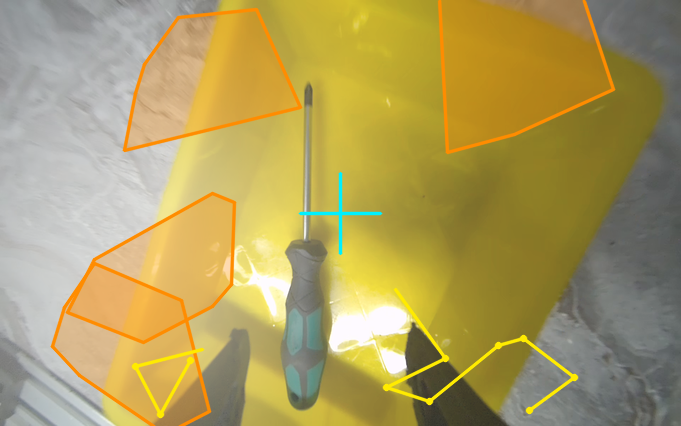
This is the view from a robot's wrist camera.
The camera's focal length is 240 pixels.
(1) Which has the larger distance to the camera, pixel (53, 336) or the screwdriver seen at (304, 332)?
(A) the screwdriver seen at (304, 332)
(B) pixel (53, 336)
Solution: (B) pixel (53, 336)
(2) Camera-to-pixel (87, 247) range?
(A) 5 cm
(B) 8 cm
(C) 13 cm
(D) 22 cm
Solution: (D) 22 cm
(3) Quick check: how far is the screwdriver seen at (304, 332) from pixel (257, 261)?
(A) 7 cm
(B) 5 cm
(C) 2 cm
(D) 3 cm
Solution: (A) 7 cm
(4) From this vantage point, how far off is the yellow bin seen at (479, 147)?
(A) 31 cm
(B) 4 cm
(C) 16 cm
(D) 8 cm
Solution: (C) 16 cm
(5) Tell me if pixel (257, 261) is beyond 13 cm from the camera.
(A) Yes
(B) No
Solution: (A) Yes
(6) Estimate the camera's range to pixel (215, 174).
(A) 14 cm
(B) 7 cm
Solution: (A) 14 cm
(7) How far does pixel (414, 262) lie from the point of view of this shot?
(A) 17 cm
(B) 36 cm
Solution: (A) 17 cm
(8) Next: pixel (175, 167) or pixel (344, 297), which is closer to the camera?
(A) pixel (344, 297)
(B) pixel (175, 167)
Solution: (B) pixel (175, 167)
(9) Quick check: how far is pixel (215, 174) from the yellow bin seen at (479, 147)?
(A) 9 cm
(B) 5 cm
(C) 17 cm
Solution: (C) 17 cm
